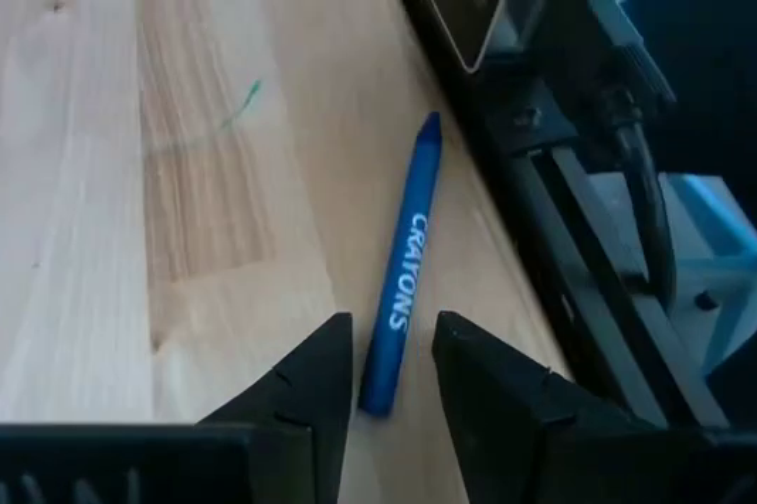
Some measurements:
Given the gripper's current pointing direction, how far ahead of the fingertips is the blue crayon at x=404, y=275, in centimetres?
Approx. 1.0 cm.
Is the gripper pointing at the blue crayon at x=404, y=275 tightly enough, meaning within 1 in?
Yep.
